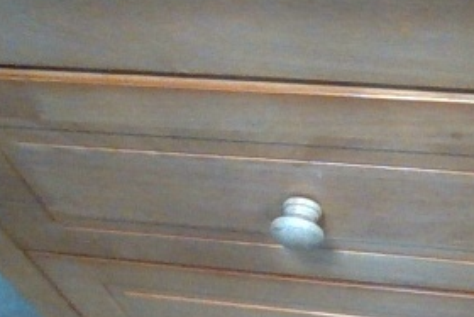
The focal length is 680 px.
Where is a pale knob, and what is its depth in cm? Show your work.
Position in the image: (297, 231)
Edge pixels: (297, 197), (297, 248)
Size in pixels = 248 - 197 = 51 px
True size: about 2.3 cm
Depth = focal length * true size / size in pixels = 680 * 2.3 / 51 = 30.7 cm
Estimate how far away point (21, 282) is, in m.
0.453
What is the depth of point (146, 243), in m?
0.377
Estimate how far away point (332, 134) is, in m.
0.274
